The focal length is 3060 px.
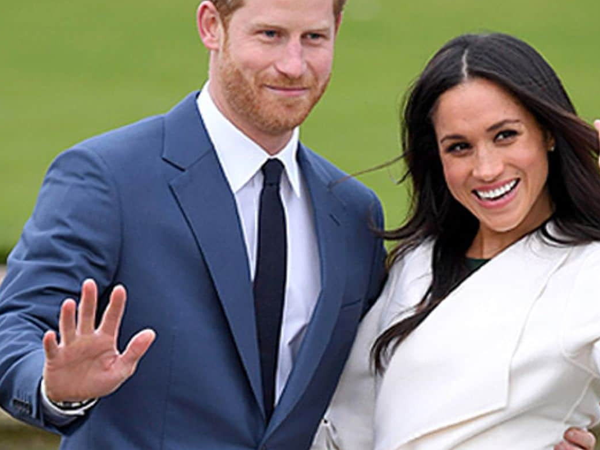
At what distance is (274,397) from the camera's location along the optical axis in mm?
5689

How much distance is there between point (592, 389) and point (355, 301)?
0.50 metres

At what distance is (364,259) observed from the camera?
611cm

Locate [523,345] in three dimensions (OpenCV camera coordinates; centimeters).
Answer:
(42, 23, 572)

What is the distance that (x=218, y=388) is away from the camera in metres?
5.50

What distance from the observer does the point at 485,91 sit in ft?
19.3

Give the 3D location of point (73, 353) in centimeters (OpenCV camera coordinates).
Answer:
(-34, 19, 462)

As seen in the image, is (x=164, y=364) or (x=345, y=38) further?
(x=345, y=38)

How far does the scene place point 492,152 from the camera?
585 centimetres

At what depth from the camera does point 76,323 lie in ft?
16.9

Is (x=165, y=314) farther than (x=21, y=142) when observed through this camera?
No

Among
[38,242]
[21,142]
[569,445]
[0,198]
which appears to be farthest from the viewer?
[21,142]

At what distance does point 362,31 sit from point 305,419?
24.4 metres

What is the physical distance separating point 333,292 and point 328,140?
14465 millimetres

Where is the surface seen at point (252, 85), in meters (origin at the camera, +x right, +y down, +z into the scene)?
(-0.09, -0.25, 5.53)

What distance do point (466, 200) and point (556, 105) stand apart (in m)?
0.26

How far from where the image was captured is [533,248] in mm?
5986

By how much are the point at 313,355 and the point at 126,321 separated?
425mm

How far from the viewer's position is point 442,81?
5977 millimetres

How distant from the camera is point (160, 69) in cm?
2660

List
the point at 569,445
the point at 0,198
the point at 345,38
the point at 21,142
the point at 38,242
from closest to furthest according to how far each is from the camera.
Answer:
the point at 38,242
the point at 569,445
the point at 0,198
the point at 21,142
the point at 345,38

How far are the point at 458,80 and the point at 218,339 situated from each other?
31.7 inches
